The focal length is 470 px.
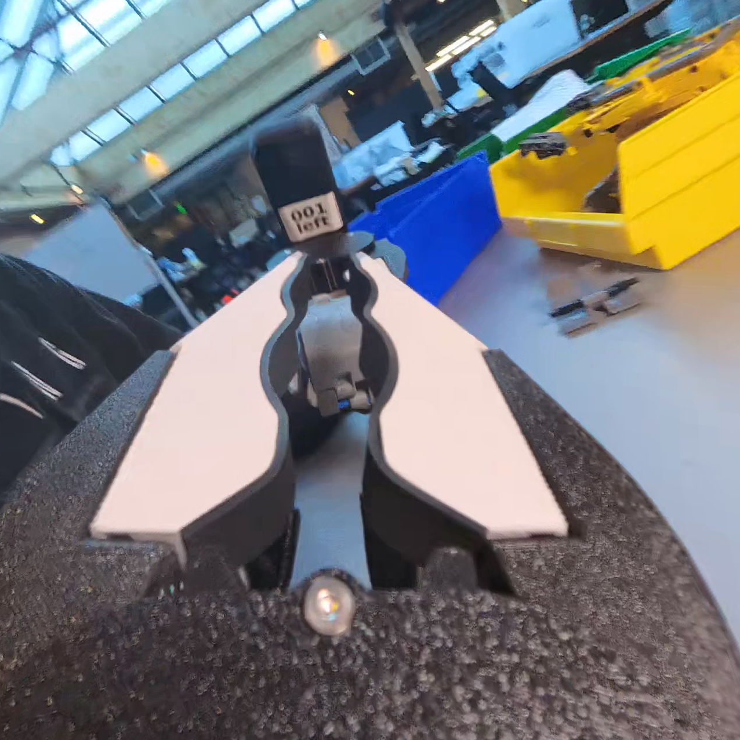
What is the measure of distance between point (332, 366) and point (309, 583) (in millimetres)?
123

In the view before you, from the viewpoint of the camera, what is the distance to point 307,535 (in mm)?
314

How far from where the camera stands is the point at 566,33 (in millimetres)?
3450

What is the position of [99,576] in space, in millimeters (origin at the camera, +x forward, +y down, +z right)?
(60, 25, -34)

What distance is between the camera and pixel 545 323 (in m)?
0.376

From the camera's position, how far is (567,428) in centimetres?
8.3

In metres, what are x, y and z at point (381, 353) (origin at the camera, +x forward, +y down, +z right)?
(0.100, -0.004, 0.002)

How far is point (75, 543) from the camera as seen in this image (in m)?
0.062

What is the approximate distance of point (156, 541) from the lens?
0.064 m

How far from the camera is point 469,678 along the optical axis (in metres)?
0.052

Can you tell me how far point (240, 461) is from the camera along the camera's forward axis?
74mm

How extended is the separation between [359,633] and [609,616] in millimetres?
30

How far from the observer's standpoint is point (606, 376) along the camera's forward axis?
291 millimetres

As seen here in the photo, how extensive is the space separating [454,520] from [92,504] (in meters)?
0.051

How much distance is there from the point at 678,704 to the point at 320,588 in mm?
38

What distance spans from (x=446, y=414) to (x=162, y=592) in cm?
4.9

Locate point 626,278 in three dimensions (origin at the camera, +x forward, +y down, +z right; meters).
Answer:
(0.349, -0.070, 0.185)

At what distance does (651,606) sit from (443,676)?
0.092 ft
